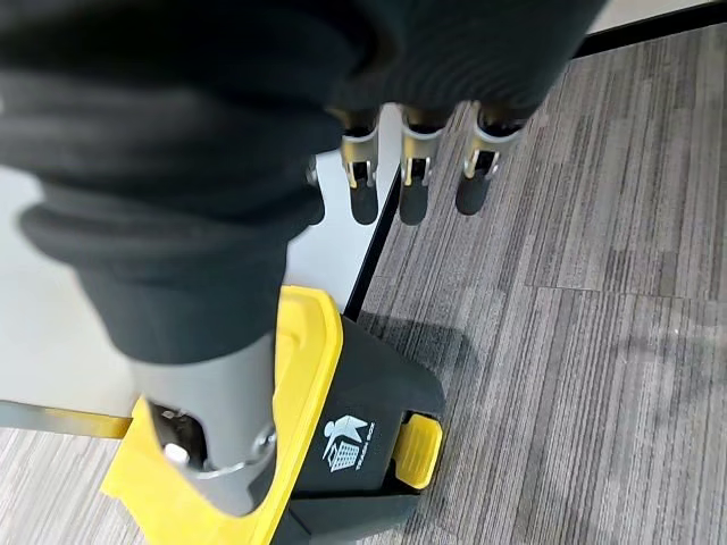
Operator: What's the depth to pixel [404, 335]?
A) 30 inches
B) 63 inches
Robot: A)
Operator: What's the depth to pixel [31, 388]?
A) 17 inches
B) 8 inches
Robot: A)
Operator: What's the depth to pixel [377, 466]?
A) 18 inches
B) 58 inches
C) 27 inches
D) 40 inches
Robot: A)
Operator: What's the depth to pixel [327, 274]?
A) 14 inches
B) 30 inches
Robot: B)
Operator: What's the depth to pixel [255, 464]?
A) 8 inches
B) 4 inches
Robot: B)
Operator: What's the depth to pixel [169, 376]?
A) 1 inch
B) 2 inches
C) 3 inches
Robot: C)
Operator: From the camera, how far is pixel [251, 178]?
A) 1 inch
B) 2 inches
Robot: B)
